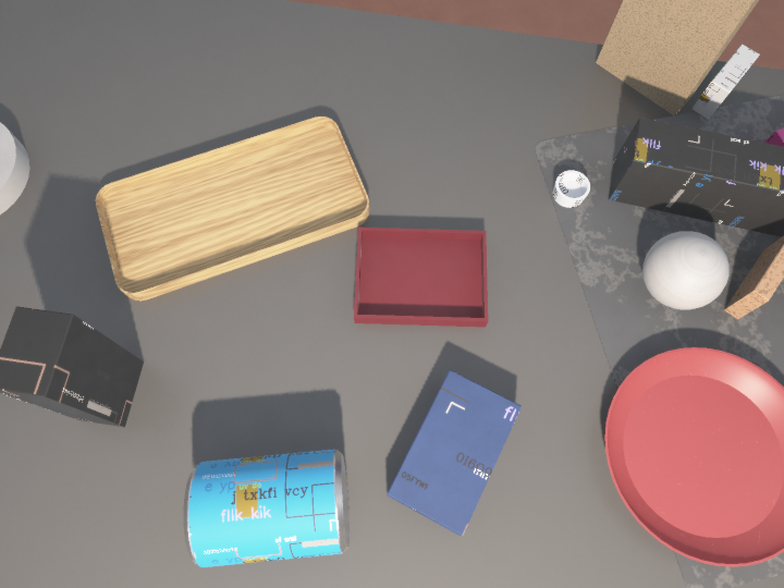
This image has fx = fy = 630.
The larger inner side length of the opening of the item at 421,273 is 4.3 in.
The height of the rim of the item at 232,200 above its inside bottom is 0.6 in.
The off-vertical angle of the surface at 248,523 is 73 degrees.
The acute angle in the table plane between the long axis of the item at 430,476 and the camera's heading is 27 degrees.
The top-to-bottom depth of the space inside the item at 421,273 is 0.5 in.
